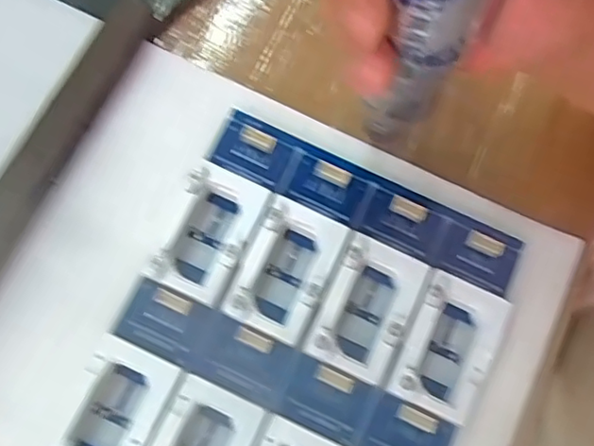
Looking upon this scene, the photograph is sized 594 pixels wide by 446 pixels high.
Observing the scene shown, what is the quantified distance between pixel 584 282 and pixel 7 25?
0.396m

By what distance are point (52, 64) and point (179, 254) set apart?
0.128m

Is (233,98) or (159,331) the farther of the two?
(233,98)

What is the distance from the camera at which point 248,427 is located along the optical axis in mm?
263

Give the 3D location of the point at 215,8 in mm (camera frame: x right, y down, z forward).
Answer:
(-46, -121, 343)

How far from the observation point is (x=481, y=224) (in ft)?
1.011

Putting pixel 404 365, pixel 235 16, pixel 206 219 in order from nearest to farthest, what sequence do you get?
pixel 404 365, pixel 206 219, pixel 235 16

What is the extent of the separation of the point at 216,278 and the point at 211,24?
5.96 inches

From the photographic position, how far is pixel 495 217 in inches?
12.17

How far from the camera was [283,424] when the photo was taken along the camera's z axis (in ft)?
0.865

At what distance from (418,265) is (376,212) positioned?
3.7 cm

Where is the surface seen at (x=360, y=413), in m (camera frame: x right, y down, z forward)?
(0.029, 0.087, 0.278)

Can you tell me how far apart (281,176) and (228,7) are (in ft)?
0.357

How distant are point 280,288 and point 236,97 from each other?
10.2 cm

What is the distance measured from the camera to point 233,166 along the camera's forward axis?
1.005ft

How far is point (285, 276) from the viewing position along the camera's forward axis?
0.294 meters

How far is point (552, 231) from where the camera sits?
0.307m

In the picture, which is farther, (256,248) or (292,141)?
(292,141)

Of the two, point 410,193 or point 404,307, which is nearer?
point 404,307

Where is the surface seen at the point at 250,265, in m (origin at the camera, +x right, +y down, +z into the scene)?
(-0.021, 0.019, 0.278)

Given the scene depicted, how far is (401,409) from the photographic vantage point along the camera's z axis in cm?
27.6

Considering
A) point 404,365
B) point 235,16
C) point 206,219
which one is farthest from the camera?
point 235,16

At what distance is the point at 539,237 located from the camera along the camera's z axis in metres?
0.307
